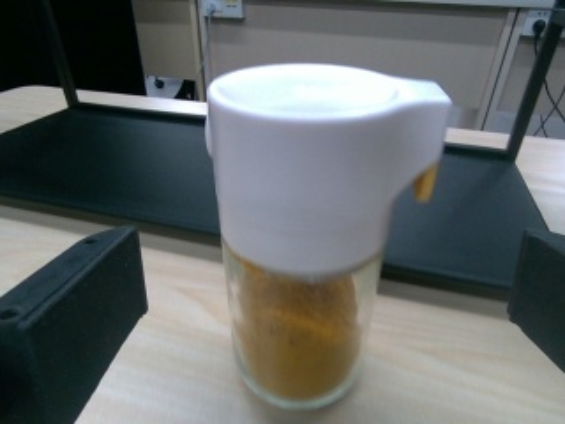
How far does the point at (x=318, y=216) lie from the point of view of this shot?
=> about 4 in
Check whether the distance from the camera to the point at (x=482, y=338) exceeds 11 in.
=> nope
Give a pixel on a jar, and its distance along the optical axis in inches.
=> (x=315, y=230), 4 in
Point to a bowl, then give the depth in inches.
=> This image doesn't seem to have a bowl in it.
